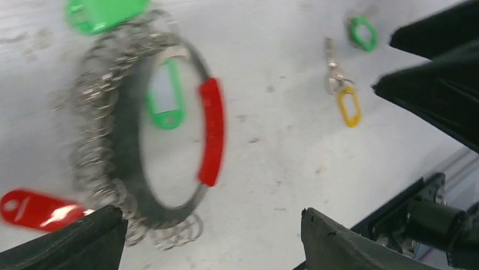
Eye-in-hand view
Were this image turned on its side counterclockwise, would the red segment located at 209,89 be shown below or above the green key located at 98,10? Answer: above
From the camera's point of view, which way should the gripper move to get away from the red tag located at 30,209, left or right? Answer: right
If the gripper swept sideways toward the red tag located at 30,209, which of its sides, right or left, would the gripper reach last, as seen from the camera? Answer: left
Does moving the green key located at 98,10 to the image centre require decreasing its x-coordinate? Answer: no
